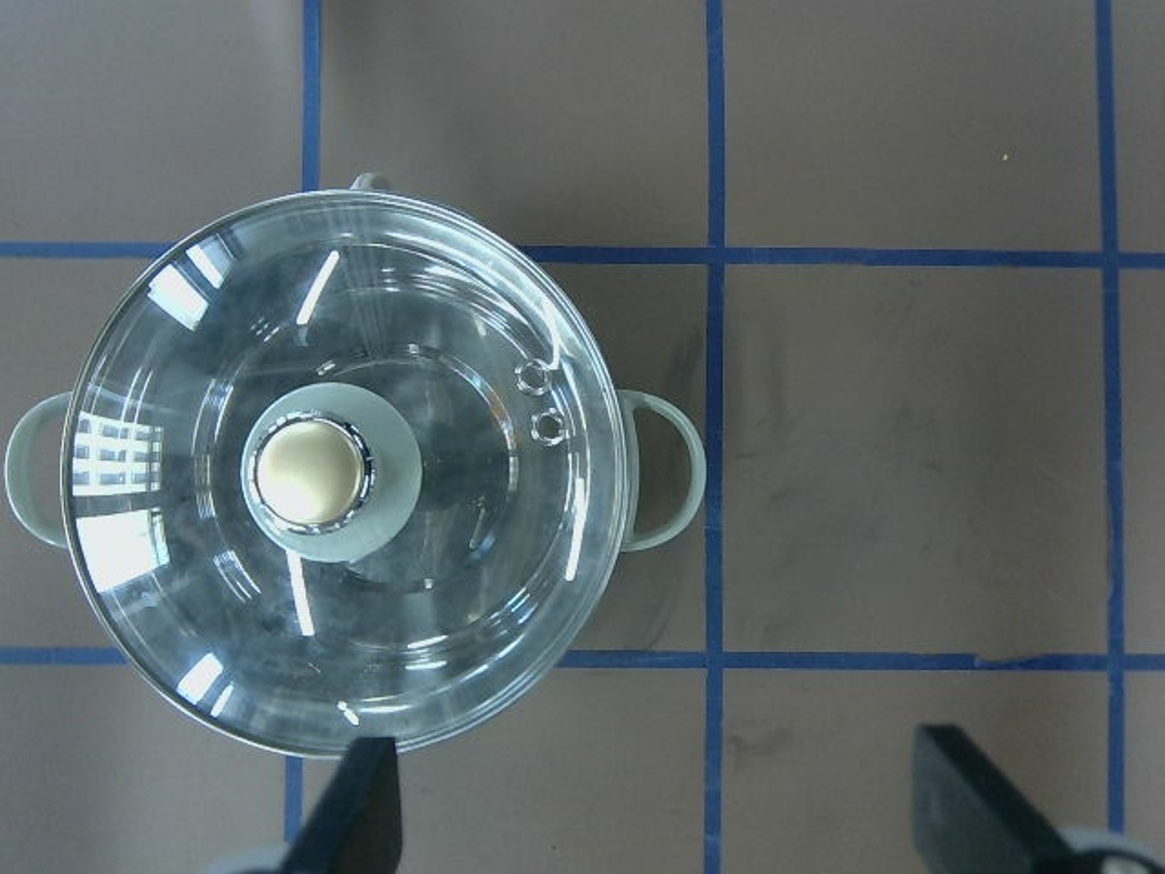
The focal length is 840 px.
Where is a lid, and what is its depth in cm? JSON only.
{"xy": [346, 459], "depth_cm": 30.6}
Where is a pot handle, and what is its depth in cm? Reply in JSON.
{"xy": [632, 401], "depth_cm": 40.2}
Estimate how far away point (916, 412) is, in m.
0.501
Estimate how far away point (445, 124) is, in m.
0.502
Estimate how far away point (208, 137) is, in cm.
50.0
